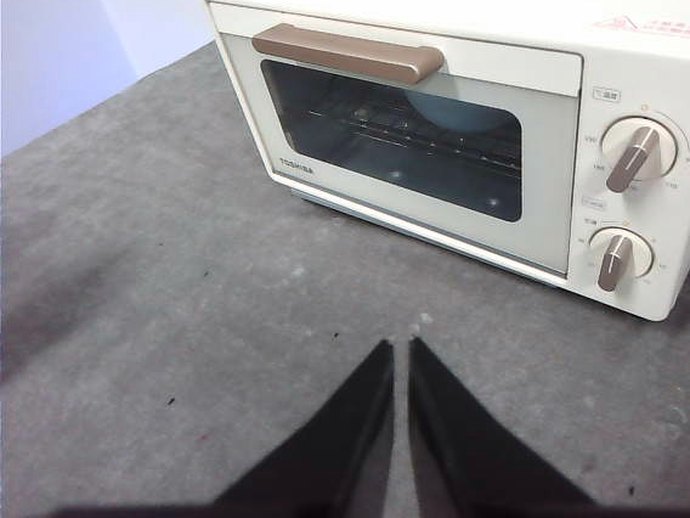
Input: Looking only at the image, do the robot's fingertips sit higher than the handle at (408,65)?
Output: no
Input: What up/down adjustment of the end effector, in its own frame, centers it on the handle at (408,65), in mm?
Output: 45 mm up
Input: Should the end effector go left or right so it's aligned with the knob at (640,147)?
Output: right
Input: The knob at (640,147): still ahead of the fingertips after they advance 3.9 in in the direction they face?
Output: yes
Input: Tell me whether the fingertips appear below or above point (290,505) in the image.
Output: above
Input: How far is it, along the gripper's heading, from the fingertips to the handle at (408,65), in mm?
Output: 208 mm
